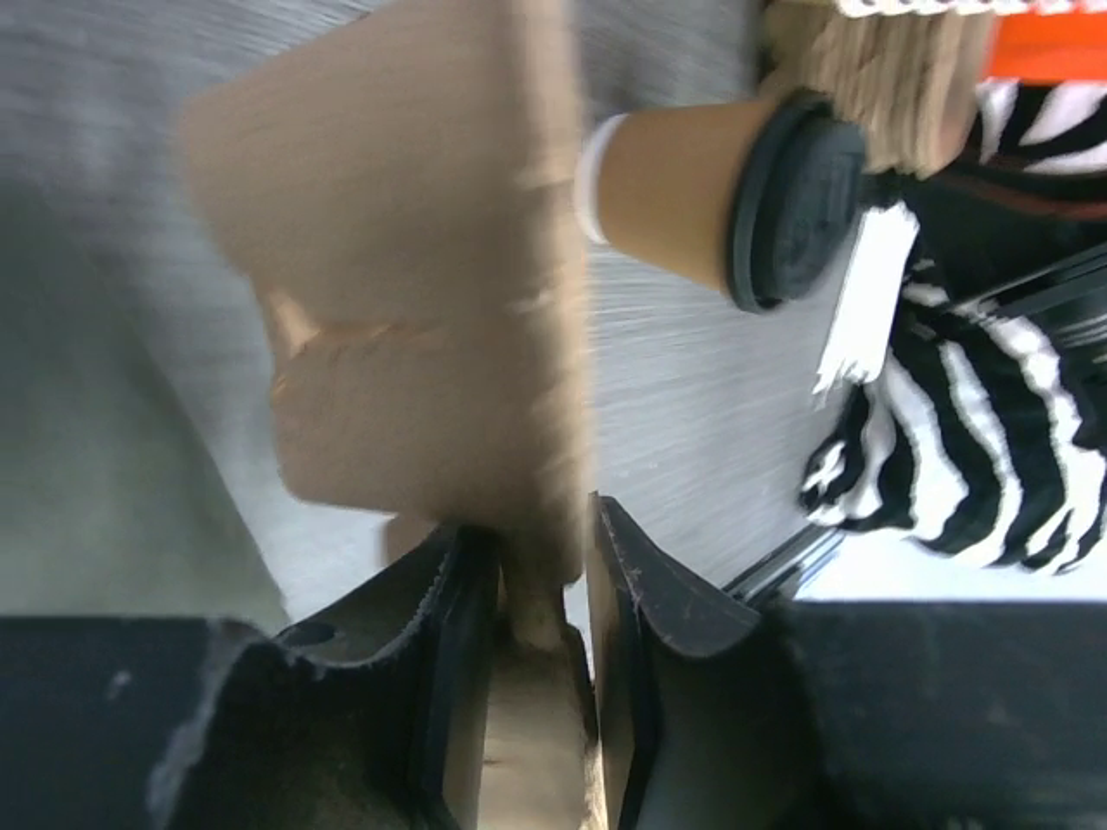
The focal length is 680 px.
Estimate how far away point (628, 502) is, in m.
0.456
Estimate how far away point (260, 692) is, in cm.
3.7
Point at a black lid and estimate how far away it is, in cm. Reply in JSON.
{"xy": [798, 203], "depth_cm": 24.9}
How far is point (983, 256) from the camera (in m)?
0.367
